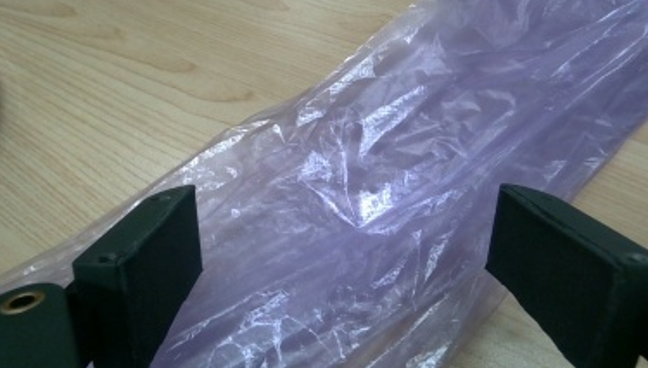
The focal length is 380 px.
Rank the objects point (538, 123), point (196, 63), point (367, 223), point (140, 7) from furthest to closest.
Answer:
1. point (140, 7)
2. point (196, 63)
3. point (538, 123)
4. point (367, 223)

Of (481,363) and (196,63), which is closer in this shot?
(481,363)

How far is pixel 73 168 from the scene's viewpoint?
0.458 feet

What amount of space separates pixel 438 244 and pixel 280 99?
0.085 meters

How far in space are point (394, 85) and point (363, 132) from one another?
0.095 feet

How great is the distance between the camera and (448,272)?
0.116 m

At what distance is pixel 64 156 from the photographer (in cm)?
14.2

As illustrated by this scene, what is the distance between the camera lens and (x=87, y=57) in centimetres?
17.2

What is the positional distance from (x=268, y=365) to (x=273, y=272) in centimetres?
2.6

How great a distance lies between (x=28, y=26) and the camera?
0.185 meters

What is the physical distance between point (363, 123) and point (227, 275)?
7.6 cm

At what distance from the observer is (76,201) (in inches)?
5.20

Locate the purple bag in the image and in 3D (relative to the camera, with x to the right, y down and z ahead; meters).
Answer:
[398,190], at (0.026, 0.002, 0.131)

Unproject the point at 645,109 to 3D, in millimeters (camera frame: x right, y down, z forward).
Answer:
(126, -29, 149)

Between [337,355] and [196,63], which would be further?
[196,63]

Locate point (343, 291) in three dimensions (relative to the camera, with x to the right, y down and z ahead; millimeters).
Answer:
(6, 32, 112)

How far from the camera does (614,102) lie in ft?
0.496

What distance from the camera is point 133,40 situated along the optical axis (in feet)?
0.583
